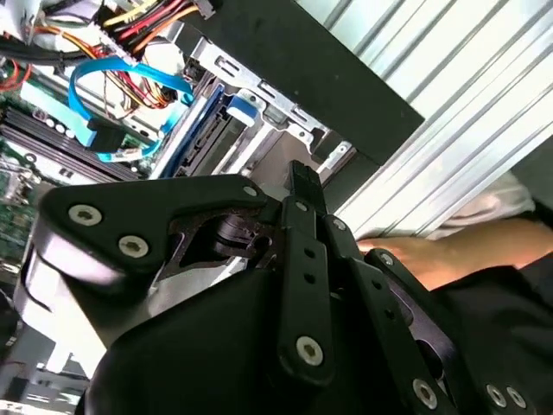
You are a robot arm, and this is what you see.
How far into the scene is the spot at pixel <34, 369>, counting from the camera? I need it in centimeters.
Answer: Depth: 35.9 centimeters.
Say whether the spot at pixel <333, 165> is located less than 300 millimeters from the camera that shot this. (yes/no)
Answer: Yes.
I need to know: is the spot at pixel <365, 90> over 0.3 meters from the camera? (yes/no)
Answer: No.
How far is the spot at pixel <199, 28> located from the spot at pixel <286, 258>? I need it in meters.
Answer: approx 0.122 meters
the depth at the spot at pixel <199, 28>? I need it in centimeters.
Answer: I'd say 15.5 centimeters.
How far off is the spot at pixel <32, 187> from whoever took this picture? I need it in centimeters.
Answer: 36.5 centimeters, roughly.
